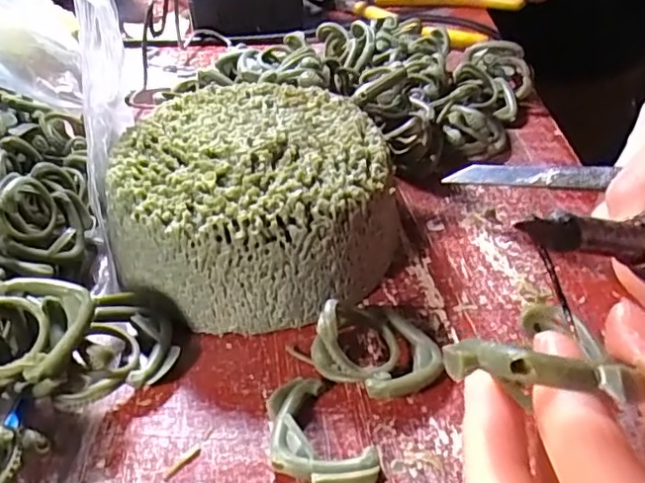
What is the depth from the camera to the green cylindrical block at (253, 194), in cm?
21.9
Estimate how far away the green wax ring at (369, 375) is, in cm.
17.6
